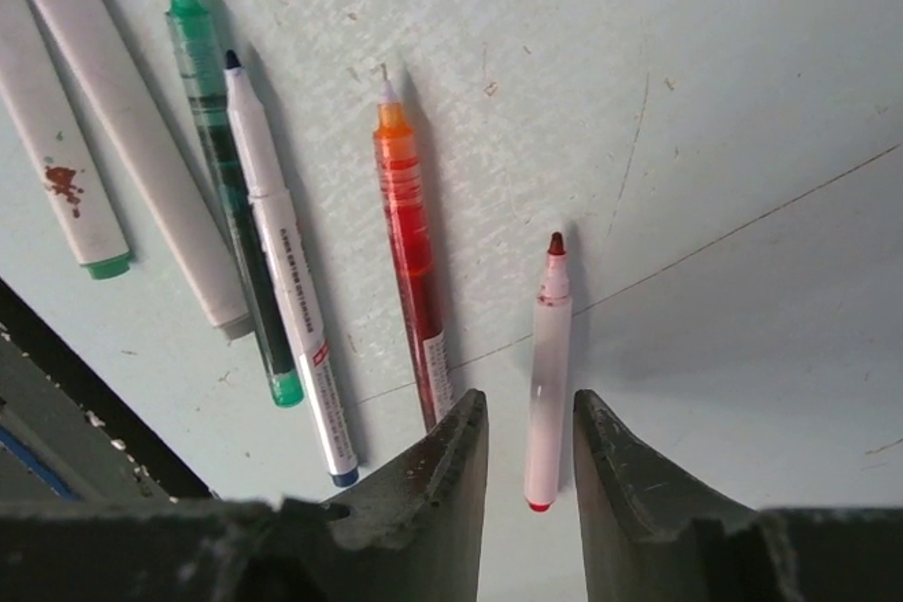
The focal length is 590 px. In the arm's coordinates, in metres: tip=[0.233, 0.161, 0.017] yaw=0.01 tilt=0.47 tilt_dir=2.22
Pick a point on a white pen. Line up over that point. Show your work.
White pen: pixel (552, 302)
Where the gripper would land: (536, 385)
Offset right in the image ≈ 0.005 m
Offset up in the image ≈ 0.026 m
Image right, in the arm's axes = (cos(yaw), sin(yaw)) = (cos(0.01), sin(0.01)) = (1.000, 0.010)
Image up, in the arm's axes = (-sin(yaw), cos(yaw)) = (-0.010, 1.000)
Move = offset right × image right + offset up × image up = 0.005 × (1.000, 0.010) + 0.026 × (-0.010, 1.000) = (0.005, 0.026) m
Target = tip + move = (0.233, 0.161) + (0.005, 0.026) = (0.238, 0.187) m
Length of the move = √(0.005² + 0.026²) = 0.026 m
Lined up to begin with (within 0.02 m)? 0.026 ≥ 0.02, so no
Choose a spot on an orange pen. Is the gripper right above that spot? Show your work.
Orange pen: pixel (399, 170)
Where the gripper would land: (536, 385)
Offset right in the image ≈ -0.030 m
Offset up in the image ≈ 0.055 m
Image right, in the arm's axes = (cos(yaw), sin(yaw)) = (cos(0.01), sin(0.01)) = (1.000, 0.010)
Image up, in the arm's axes = (-sin(yaw), cos(yaw)) = (-0.010, 1.000)
Move = offset right × image right + offset up × image up = -0.030 × (1.000, 0.010) + 0.055 × (-0.010, 1.000) = (-0.031, 0.055) m
Target = tip + move = (0.233, 0.161) + (-0.031, 0.055) = (0.202, 0.216) m
Length of the move = √((-0.031)² + 0.055²) = 0.063 m
Lined up (within 0.02 m)? 0.063 ≥ 0.02, so no
